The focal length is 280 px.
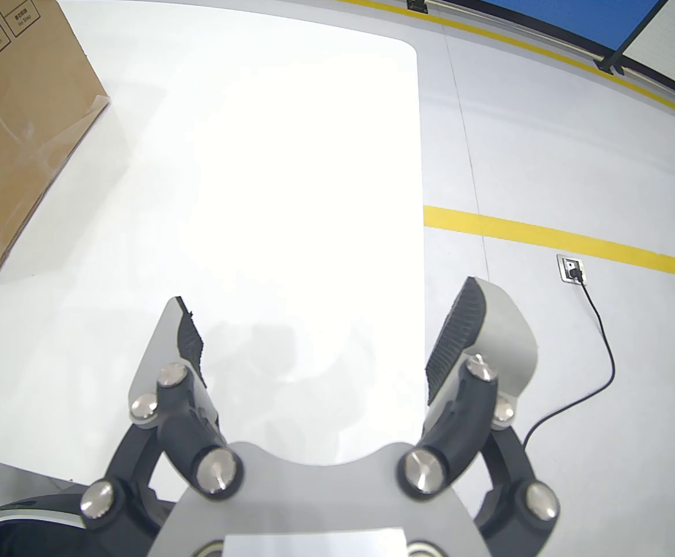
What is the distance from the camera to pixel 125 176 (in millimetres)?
257

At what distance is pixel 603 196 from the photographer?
46.83 inches

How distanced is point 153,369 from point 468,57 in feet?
6.746

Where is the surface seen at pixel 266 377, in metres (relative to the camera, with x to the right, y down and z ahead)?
(-0.053, 0.075, 0.211)

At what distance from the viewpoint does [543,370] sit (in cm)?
84.2

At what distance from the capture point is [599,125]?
140.2 centimetres

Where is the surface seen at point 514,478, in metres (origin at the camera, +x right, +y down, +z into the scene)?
(0.044, 0.050, 0.069)

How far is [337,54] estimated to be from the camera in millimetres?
362

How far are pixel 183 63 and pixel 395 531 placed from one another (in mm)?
465

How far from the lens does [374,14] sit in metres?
1.529

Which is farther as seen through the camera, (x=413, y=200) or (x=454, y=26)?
(x=454, y=26)

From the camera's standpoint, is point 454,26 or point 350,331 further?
point 454,26

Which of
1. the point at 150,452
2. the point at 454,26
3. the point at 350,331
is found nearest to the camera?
the point at 150,452

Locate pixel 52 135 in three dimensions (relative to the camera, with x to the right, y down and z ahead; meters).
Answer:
(-0.272, -0.135, 0.237)

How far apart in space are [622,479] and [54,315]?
4.227ft

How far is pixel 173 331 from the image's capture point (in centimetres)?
9.8

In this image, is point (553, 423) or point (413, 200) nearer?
point (413, 200)

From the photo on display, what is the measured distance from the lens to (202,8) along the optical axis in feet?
1.219

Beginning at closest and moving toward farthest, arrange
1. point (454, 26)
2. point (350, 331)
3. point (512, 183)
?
point (350, 331), point (512, 183), point (454, 26)

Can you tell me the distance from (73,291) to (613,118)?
2.403 metres

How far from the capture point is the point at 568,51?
1.696m

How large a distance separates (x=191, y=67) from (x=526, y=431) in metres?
1.082

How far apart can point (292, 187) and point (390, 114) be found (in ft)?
0.544
